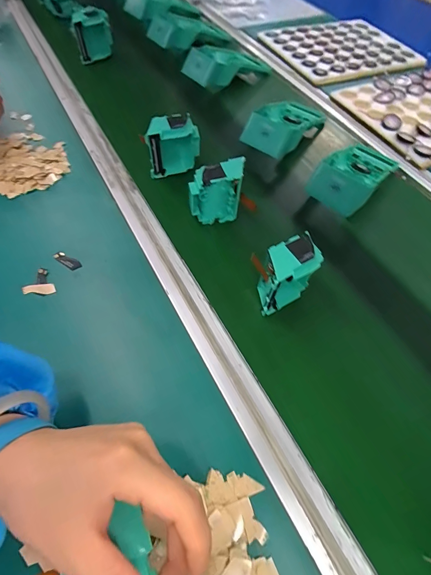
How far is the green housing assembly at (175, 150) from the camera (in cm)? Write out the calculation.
Endpoints: (171, 114), (171, 176)
Actual size: about 9.3 cm
Size in pixels = 176 - 114 = 62 px
Focal length: about 310 px
Distance from the camera = focal length * actual size / size in pixels = 310 * 9.3 / 62 = 46.5 cm
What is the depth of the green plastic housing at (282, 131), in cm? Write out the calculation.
Endpoints: (256, 109), (312, 137)
Actual size: about 10.6 cm
Size in pixels = sqrt((312 - 256)^2 + (137 - 109)^2) = 63 px
Distance from the camera = focal length * actual size / size in pixels = 310 * 10.6 / 63 = 52.2 cm
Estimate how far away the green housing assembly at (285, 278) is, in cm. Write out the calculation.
Endpoints: (257, 291), (321, 252)
Actual size: about 8.5 cm
Size in pixels = sqrt((321 - 257)^2 + (291 - 252)^2) = 75 px
Distance from the camera = focal length * actual size / size in pixels = 310 * 8.5 / 75 = 35.1 cm
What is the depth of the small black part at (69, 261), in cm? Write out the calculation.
Endpoints: (57, 252), (79, 268)
Actual size: about 3.5 cm
Size in pixels = sqrt((79 - 57)^2 + (268 - 252)^2) = 27 px
Distance from the camera = focal length * actual size / size in pixels = 310 * 3.5 / 27 = 40.2 cm
